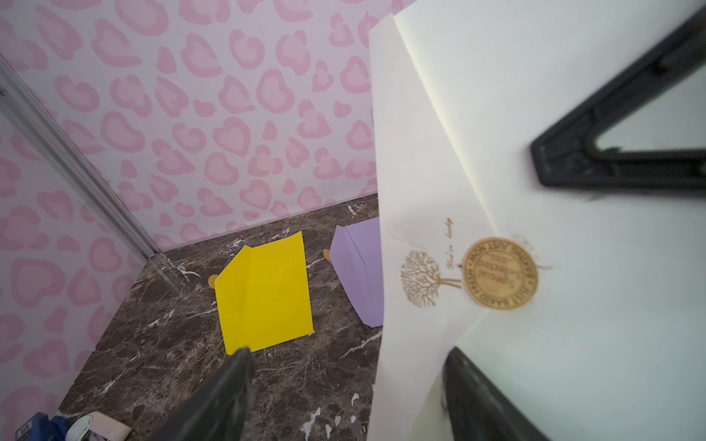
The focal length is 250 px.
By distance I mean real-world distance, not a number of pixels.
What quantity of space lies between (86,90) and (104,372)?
1.428ft

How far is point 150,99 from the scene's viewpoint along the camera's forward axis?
44.7cm

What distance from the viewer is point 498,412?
0.065 metres

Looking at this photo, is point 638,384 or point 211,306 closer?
point 638,384

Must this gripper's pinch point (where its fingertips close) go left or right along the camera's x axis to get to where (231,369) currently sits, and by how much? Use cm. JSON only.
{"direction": "left", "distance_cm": 3.6}

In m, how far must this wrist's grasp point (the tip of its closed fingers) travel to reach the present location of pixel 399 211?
0.065

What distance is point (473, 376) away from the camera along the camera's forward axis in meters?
0.078

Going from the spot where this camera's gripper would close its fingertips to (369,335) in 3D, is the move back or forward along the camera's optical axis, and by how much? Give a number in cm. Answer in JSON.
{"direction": "forward", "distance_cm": 24.5}

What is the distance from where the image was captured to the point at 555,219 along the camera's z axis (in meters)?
0.079

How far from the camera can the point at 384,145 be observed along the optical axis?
12.5cm

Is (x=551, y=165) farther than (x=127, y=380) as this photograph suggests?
No

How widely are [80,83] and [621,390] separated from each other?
2.237ft

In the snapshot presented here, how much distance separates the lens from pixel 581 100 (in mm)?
79

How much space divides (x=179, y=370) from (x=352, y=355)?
0.821ft

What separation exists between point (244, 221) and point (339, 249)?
0.979 feet

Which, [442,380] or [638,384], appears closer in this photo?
[638,384]

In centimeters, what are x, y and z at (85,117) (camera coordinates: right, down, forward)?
(-46.8, -17.3, 44.4)

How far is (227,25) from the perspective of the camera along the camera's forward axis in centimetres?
41.1

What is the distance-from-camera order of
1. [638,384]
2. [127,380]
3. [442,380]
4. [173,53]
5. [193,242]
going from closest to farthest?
[638,384] → [442,380] → [127,380] → [173,53] → [193,242]

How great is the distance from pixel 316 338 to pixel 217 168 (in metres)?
0.396

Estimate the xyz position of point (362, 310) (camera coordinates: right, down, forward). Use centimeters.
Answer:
(2.4, 12.4, 35.9)

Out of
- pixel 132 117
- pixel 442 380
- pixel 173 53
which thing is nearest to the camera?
pixel 442 380

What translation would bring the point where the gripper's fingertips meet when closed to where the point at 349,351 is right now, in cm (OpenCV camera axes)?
(0.5, 11.5, 23.4)

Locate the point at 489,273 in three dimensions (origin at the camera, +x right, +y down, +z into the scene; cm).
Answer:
(5.4, 1.9, 9.2)

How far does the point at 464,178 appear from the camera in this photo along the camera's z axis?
101 mm

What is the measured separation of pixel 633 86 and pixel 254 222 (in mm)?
634

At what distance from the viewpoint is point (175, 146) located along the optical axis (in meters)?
0.497
